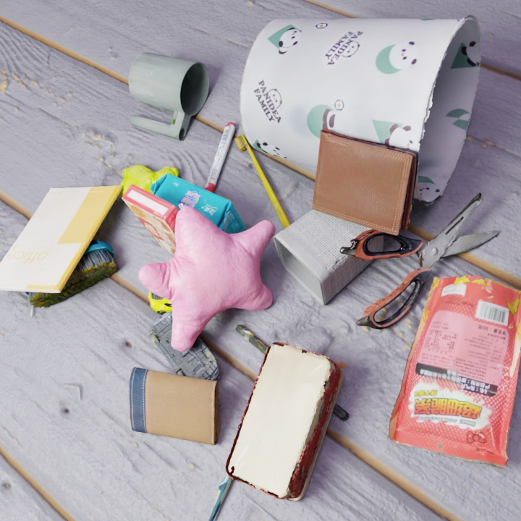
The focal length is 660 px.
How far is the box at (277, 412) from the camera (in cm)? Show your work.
Endpoints: (308, 351), (262, 491)
True size ≈ 17.1 cm
Size in the image = √((308 − 262)² + (491 − 351)²) = 147 px
Depth = focal length × true size / size in the image = 660 × 17.1 / 147 = 76.8 cm
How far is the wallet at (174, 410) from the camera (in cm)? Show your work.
Endpoints: (129, 398), (218, 414)
True size ≈ 11.4 cm
Size in the image = √((218 − 129)² + (414 − 398)²) = 90 px
Depth = focal length × true size / size in the image = 660 × 11.4 / 90 = 83.6 cm
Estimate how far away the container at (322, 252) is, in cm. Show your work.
Endpoints: (303, 286), (368, 227)
True size ≈ 11.3 cm
Size in the image = √((368 − 303)² + (286 − 227)²) = 88 px
Depth = focal length × true size / size in the image = 660 × 11.3 / 88 = 84.8 cm
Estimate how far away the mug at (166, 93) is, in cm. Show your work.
Endpoints: (168, 57), (168, 137)
True size ≈ 12.7 cm
Size in the image = 137 − 57 = 80 px
Depth = focal length × true size / size in the image = 660 × 12.7 / 80 = 104.8 cm
